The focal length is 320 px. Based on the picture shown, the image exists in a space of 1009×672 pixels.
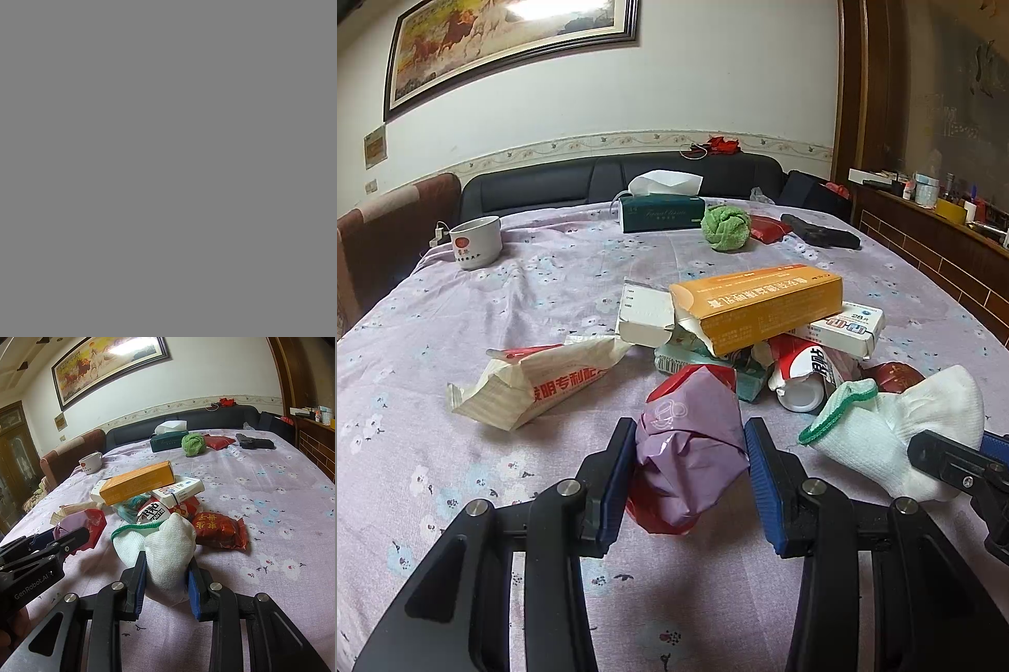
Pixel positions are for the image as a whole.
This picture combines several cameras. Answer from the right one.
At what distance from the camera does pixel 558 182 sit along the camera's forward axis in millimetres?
1400

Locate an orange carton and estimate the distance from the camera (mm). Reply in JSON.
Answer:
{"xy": [761, 306], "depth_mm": 169}

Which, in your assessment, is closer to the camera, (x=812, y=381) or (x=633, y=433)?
(x=633, y=433)

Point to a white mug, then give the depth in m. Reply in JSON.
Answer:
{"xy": [476, 242], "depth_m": 0.388}

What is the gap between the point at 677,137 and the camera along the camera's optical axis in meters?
1.504

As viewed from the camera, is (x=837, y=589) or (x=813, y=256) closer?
(x=837, y=589)

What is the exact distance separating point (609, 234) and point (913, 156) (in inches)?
55.14

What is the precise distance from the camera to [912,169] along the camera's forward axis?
0.962 m

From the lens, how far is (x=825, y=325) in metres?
0.179

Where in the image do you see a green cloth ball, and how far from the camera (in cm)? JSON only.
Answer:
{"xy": [726, 225], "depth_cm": 41.9}

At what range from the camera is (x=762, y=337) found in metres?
0.176

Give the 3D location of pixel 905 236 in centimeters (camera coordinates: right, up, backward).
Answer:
(77.8, 34.6, -82.7)

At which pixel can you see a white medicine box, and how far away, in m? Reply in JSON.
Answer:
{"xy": [848, 327], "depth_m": 0.175}

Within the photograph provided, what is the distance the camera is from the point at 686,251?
0.434 m

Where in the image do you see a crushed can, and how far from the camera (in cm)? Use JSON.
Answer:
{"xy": [802, 372], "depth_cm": 17.1}

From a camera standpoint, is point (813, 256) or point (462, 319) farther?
point (813, 256)

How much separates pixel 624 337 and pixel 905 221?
3.605 ft

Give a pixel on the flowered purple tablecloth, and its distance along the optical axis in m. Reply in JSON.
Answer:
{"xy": [435, 464], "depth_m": 0.144}

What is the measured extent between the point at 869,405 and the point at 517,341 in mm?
257

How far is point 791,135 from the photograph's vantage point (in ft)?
4.839

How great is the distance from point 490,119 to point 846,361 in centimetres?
214.3

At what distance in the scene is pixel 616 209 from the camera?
575 mm

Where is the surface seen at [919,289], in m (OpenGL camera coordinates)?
(0.363, 0.073, -0.363)
